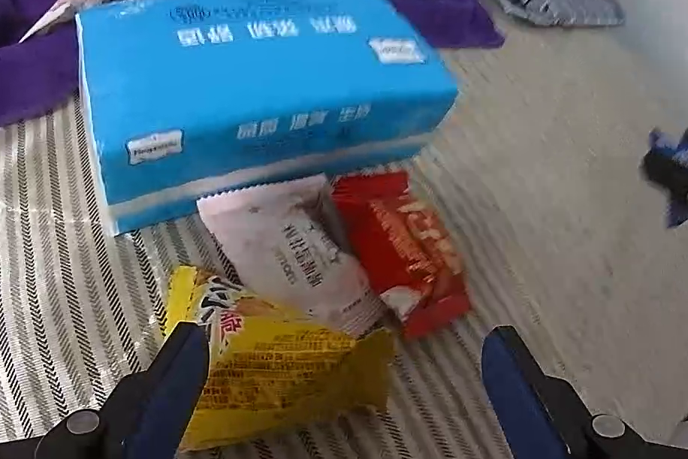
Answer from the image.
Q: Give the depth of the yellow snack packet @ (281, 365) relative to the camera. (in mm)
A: 127 mm
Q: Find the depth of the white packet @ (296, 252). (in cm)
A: 16.7 cm
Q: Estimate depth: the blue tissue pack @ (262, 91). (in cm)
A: 15.7 cm
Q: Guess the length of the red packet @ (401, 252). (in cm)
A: 7.0 cm
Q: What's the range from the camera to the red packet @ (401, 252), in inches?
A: 6.9 in
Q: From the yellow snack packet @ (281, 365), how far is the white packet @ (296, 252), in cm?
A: 5.0 cm
